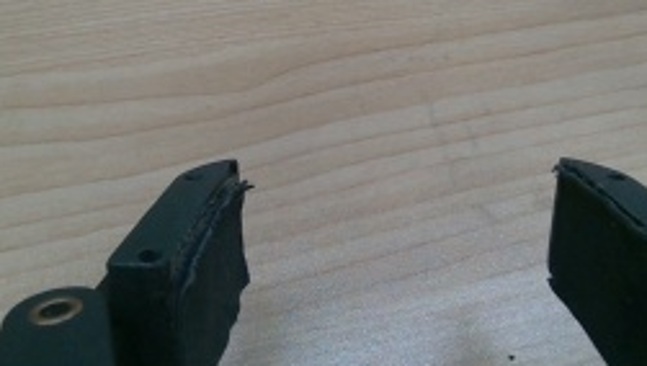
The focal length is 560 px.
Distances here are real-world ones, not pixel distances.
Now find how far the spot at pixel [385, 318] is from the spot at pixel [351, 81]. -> 73 mm
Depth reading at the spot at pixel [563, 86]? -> 168 mm
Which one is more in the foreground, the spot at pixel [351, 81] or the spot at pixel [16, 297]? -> The spot at pixel [16, 297]
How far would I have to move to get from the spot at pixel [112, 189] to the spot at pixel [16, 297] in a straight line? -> 34 mm
